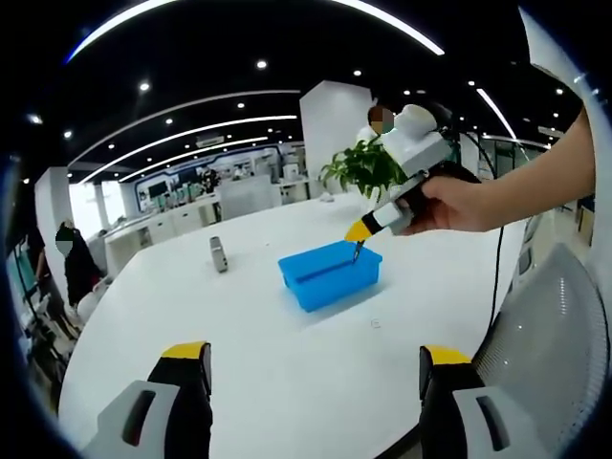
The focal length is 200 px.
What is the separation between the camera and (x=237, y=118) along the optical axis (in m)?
3.575

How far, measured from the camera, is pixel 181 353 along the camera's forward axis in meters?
0.079

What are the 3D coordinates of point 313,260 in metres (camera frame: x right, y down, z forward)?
(-0.012, 0.022, 0.420)

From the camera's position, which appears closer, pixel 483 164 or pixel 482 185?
pixel 482 185

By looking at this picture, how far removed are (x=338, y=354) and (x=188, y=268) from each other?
1.695ft

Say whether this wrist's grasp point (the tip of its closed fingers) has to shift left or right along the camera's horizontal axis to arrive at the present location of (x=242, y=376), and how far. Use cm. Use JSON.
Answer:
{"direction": "left", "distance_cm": 10.2}

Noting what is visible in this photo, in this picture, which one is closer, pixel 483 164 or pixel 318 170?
pixel 318 170

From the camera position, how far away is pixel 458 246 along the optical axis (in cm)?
46.5

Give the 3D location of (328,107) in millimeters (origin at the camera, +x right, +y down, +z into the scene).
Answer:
(156, -2307, 2703)

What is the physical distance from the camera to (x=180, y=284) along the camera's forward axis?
44.4cm

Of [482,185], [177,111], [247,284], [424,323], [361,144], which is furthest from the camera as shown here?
[177,111]

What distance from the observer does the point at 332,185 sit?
310.6cm

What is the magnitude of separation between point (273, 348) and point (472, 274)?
0.410 meters

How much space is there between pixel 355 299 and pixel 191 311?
32.3cm

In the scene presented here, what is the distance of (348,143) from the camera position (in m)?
2.952

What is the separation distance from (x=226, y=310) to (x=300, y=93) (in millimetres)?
4173

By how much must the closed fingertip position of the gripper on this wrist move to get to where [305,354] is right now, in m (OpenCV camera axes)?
(-0.021, 0.081, 0.129)

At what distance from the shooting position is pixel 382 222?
0.232 metres

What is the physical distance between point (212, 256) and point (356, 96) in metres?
3.607

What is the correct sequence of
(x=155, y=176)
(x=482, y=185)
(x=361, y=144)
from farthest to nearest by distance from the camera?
1. (x=155, y=176)
2. (x=361, y=144)
3. (x=482, y=185)

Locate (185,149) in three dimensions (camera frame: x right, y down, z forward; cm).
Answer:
(-339.1, -254.0, 385.5)

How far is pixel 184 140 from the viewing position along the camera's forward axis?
362.8 centimetres

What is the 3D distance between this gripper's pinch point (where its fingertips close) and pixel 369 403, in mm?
129

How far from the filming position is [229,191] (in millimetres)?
1482

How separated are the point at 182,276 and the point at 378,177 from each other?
2.393 feet

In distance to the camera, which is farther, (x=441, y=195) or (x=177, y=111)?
(x=177, y=111)

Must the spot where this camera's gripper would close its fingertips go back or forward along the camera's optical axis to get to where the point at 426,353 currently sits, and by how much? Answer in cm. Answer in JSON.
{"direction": "back", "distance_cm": 2.7}
